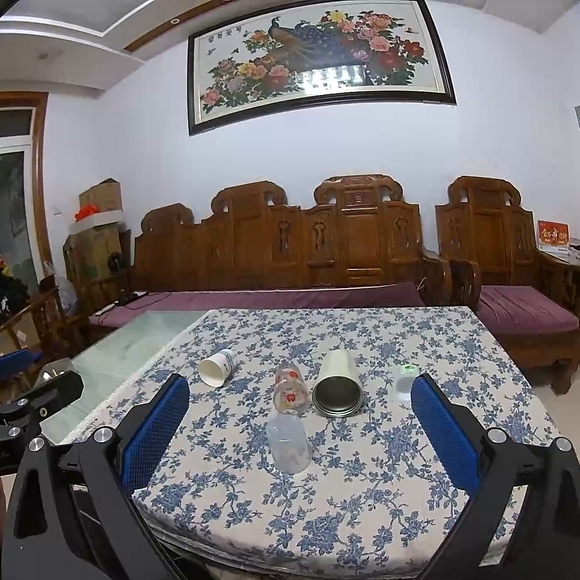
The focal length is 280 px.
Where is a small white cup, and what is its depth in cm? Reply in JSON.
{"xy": [216, 367], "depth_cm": 57.9}
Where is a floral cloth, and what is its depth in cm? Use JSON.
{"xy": [374, 504], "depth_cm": 28.7}
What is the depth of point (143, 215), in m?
1.917
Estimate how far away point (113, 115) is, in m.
1.667
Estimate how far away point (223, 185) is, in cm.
169.3
